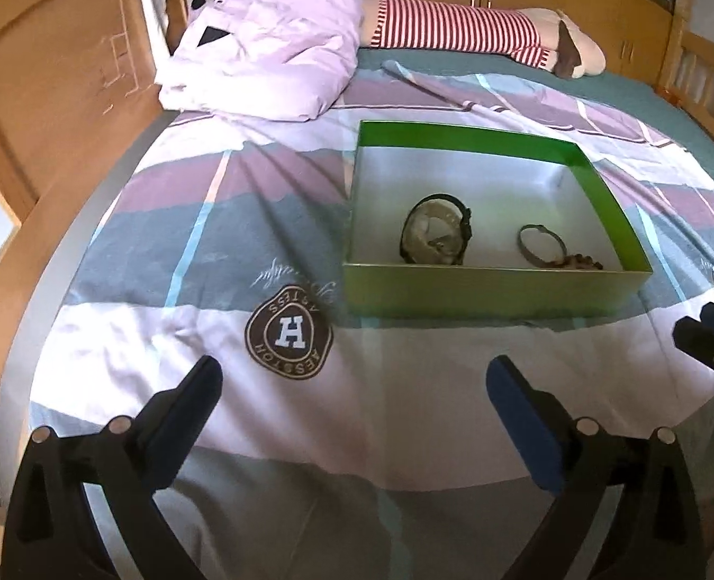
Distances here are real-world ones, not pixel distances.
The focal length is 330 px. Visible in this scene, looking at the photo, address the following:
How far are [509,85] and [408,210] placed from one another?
1.624ft

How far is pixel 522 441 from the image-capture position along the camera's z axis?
80 mm

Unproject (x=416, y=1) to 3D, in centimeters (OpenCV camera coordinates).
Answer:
(18.4, -85.7, 67.9)

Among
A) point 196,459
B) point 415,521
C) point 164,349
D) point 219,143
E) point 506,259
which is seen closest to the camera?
point 415,521

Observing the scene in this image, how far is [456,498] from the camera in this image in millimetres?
186

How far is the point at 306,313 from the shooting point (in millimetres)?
265

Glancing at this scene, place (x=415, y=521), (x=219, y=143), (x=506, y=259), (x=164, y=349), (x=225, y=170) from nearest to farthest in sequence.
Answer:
(x=415, y=521)
(x=164, y=349)
(x=506, y=259)
(x=225, y=170)
(x=219, y=143)

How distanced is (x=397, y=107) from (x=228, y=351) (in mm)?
475

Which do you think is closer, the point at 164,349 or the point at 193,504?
the point at 193,504

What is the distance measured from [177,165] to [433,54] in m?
0.746

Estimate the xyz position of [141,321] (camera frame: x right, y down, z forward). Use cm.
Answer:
(-21.1, 3.5, 26.8)

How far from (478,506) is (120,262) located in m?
0.436

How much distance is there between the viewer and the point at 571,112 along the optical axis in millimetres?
519

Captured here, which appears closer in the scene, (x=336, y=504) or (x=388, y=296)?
(x=336, y=504)

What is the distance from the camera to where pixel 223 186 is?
1.259ft

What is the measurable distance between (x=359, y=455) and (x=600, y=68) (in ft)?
4.208

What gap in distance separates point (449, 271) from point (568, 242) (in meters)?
0.210

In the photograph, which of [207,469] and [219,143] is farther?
[219,143]

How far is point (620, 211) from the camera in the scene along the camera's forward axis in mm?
243

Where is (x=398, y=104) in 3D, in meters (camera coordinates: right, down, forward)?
(0.074, -0.326, 0.506)

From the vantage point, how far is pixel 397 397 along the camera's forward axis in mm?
233

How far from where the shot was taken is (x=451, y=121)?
0.471m

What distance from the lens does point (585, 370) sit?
0.231 metres
